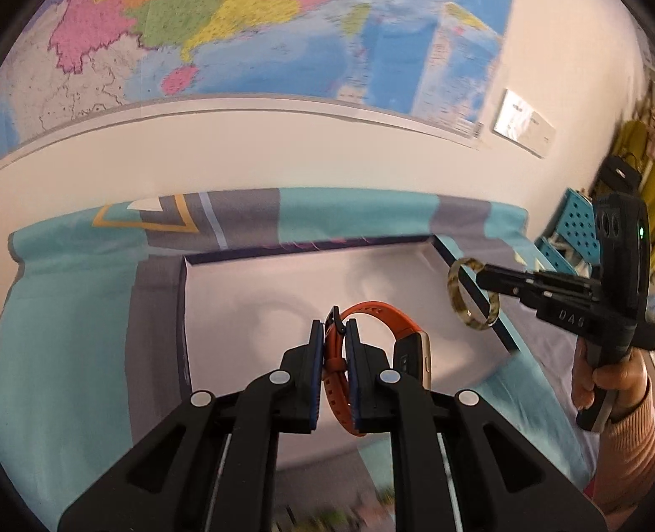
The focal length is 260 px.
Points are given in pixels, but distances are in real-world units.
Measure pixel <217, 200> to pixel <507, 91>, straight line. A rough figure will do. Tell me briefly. Around 47 cm, point to point.
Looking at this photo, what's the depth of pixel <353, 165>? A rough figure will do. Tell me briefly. 31 cm.
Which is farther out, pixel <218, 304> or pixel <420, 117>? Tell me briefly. Pixel <420, 117> is farther.
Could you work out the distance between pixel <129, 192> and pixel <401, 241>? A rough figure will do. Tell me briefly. approx 34 cm
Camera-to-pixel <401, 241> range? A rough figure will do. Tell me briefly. 30 cm from the camera.
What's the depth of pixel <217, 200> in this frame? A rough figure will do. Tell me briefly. Around 26 cm.
